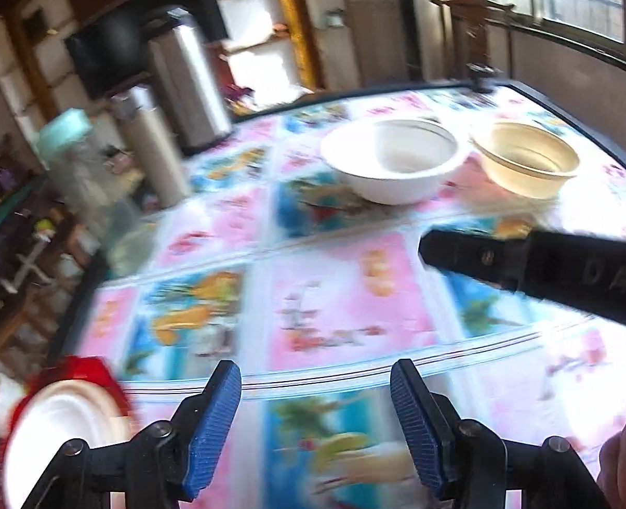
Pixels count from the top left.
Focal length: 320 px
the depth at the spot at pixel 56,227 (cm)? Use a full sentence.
From where the picture was taken, the spot at pixel 56,227 is about 136.3 cm away.

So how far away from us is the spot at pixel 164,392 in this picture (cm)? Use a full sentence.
The z-distance from the camera to the spot at pixel 164,392 is 22.3 cm.

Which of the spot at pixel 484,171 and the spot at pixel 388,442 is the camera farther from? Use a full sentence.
Between the spot at pixel 388,442 and the spot at pixel 484,171, the one that lies farther from the camera is the spot at pixel 484,171.

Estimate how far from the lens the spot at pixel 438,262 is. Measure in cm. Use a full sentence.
Seen from the camera, the spot at pixel 438,262 lies at a depth of 12.5 cm.

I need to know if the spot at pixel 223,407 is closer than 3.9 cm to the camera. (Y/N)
N.

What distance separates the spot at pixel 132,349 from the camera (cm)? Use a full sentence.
The distance from the camera to the spot at pixel 132,349 comes out to 26.3 cm.

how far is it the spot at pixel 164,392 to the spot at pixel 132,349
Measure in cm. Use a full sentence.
The spot at pixel 164,392 and the spot at pixel 132,349 are 6.9 cm apart.

